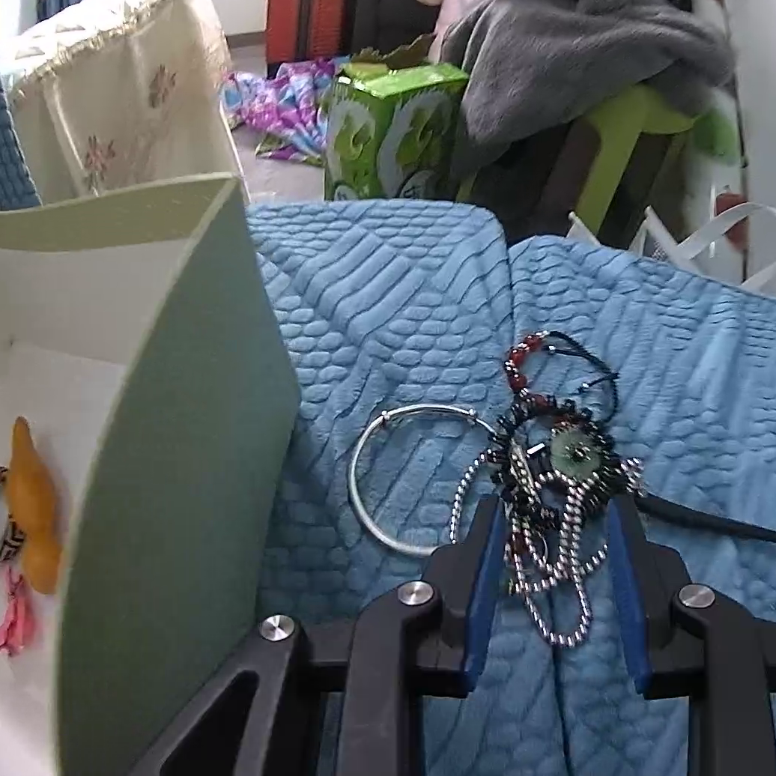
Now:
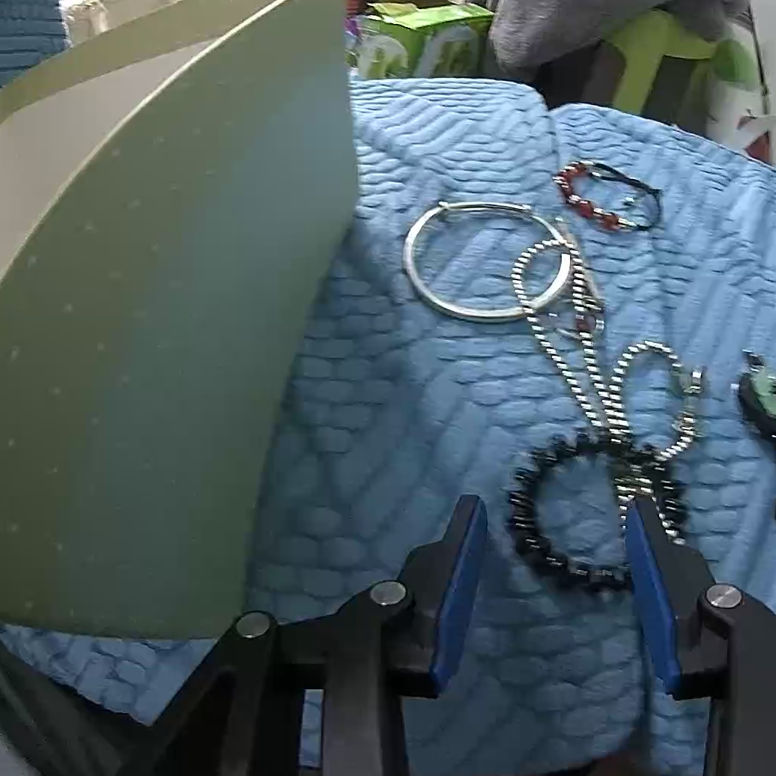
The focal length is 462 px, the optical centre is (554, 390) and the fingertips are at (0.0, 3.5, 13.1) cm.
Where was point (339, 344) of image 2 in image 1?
[295, 577]
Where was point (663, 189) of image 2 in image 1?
[623, 357]
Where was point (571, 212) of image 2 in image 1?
[520, 409]
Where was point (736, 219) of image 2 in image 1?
[701, 382]
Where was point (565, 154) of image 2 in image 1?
[521, 319]
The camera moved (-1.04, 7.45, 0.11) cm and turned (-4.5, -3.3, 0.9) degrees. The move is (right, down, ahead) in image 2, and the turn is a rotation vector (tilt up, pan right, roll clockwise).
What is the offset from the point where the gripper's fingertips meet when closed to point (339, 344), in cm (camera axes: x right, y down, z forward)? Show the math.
In image 1: (295, 577)
Lens distortion: too large to triangulate
Depth ≈ 14.8 cm
Right of the camera ≈ -7.5 cm
Down from the camera ≈ -1.6 cm
Offset = (right, down, depth) − fingertips = (-7.5, -1.6, 14.8) − (0.0, 3.5, 13.1) = (-7.5, -5.1, 1.7) cm
Between the fingers? no
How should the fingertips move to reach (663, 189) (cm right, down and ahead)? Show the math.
In image 1: (623, 357)
Lens distortion: too large to triangulate
Depth ≈ 23.9 cm
Right of the camera ≈ 6.1 cm
Down from the camera ≈ -11.4 cm
Offset = (right, down, depth) − fingertips = (6.1, -11.4, 23.9) − (0.0, 3.5, 13.1) = (6.1, -14.9, 10.8) cm
Between the fingers? no
